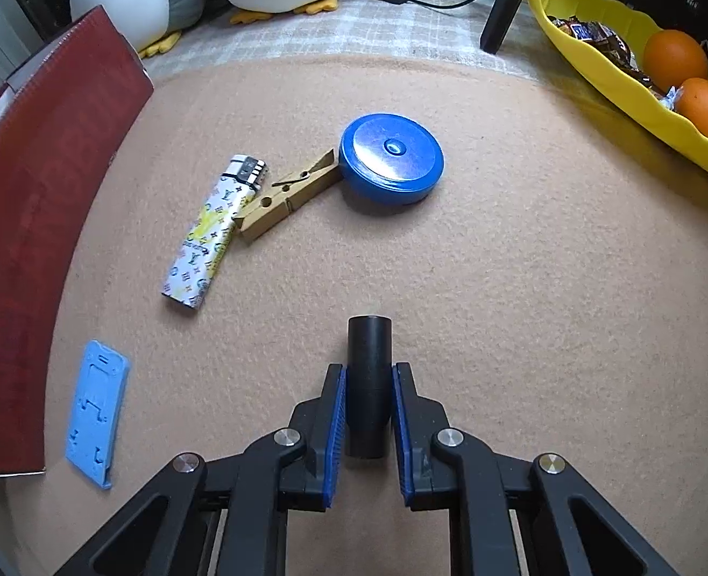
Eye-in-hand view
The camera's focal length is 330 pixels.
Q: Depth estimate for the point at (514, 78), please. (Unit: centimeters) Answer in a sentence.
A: The range from the camera to the point at (514, 78) is 17.6 cm.
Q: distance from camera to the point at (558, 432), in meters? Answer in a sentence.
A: The point at (558, 432) sits 0.115 m from the camera.
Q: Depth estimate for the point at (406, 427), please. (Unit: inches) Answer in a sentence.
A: From the viewpoint of this photo, the point at (406, 427) is 3.3 in away.
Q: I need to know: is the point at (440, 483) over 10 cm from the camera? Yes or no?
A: No
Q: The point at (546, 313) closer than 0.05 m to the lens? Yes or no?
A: No
